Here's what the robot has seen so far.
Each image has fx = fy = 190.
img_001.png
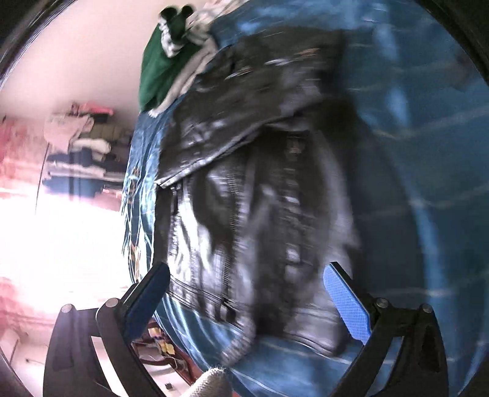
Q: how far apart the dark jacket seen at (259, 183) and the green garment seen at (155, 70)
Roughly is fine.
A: 18 inches
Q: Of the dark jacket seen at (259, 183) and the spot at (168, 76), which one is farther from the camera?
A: the spot at (168, 76)
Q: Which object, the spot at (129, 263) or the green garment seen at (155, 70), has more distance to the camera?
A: the spot at (129, 263)
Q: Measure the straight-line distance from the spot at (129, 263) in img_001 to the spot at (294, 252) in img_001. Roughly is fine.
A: 27 inches
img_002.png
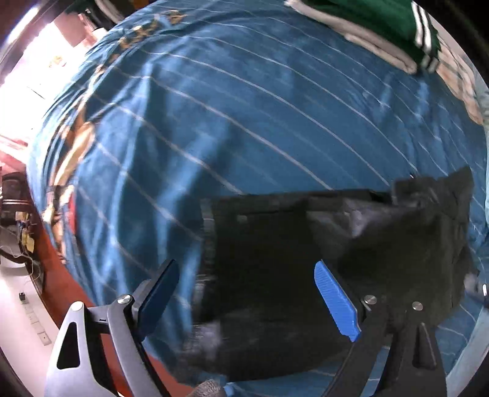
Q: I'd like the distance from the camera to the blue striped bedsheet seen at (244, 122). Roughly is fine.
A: 8 inches
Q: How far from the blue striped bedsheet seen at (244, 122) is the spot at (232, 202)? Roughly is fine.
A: 4 inches
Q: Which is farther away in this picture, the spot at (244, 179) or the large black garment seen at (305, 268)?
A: the spot at (244, 179)
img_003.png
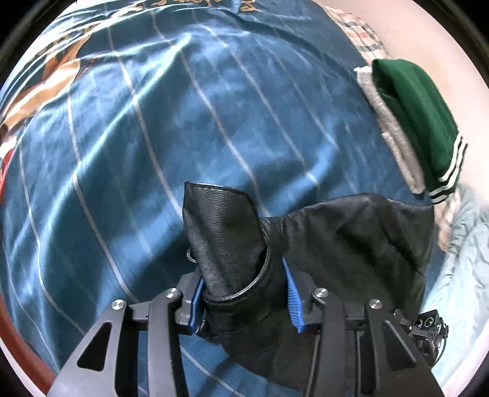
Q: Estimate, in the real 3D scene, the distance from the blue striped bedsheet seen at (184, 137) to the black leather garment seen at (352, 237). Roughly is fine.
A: 7 inches
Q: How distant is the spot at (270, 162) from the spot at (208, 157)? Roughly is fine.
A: 2 inches
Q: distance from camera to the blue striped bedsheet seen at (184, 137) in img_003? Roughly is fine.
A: 5 inches
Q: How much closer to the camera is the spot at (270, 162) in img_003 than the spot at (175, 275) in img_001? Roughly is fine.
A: 6 inches
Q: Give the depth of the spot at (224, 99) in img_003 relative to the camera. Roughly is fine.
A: 6 inches
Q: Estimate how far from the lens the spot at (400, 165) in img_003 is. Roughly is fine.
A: 11 inches
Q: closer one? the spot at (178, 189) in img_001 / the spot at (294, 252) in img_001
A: the spot at (294, 252) in img_001
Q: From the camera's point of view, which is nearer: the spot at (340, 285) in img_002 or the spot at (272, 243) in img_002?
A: the spot at (340, 285) in img_002
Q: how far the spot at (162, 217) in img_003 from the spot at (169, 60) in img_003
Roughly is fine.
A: 6 inches
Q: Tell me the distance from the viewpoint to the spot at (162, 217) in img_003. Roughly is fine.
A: 5 inches
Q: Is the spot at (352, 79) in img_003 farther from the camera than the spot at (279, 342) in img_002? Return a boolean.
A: true
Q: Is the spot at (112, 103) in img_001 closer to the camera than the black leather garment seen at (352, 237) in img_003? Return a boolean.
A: false
